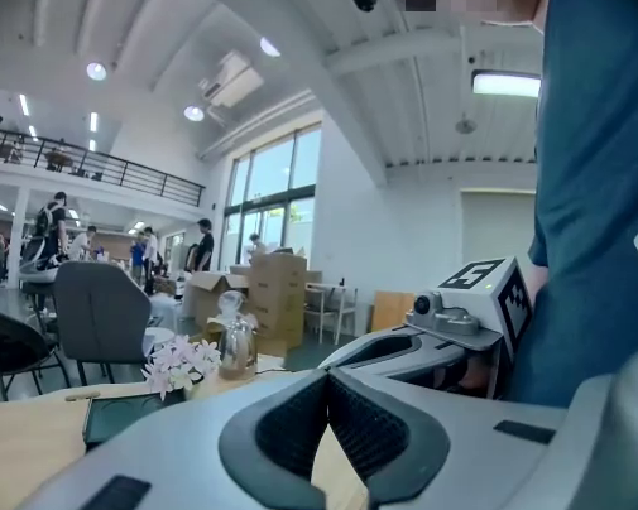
What's the extra depth of the spot at <300, 240> beyond the spot at <293, 287> in m? Return JSON.
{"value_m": 1.55}
Which is nearest the camera out of the spot at <233, 192> and the spot at <316, 244>? Return JSON.
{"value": "spot at <316, 244>"}
Is the spot at <239, 249> more in the foreground than the spot at <303, 220>? Return JSON.
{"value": false}
